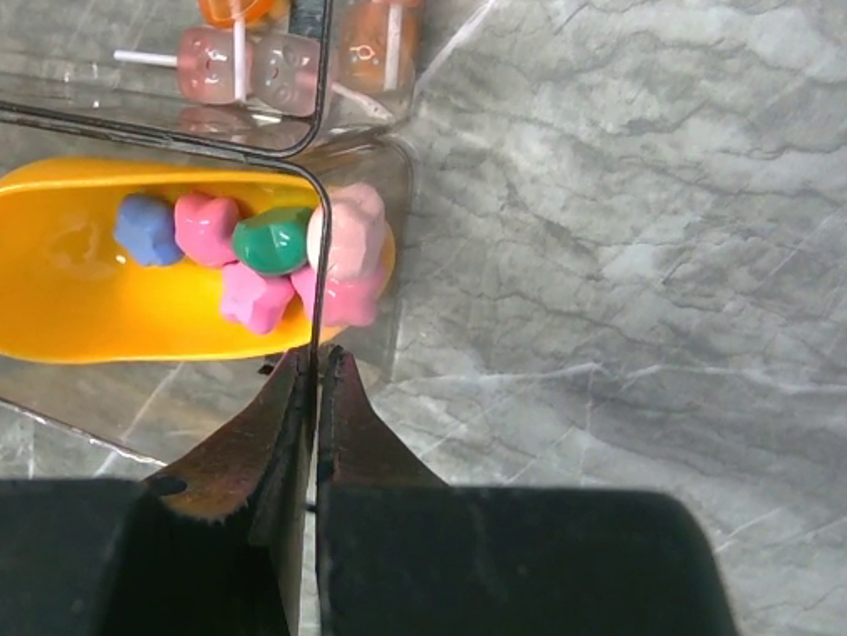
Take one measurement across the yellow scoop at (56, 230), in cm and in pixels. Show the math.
Real size ≈ 5.7 cm
Endpoints: (56, 159), (56, 361)
Size in pixels = 361 - 159 = 202 px
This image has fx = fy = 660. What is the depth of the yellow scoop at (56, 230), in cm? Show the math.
Depth = focal length · real size / size in pixels = 660 · 5.7 / 202 = 18.6 cm
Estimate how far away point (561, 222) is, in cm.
16.4
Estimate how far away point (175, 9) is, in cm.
18.9
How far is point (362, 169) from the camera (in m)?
0.165
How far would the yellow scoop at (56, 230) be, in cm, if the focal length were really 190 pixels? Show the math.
Depth = focal length · real size / size in pixels = 190 · 5.7 / 202 = 5.4 cm
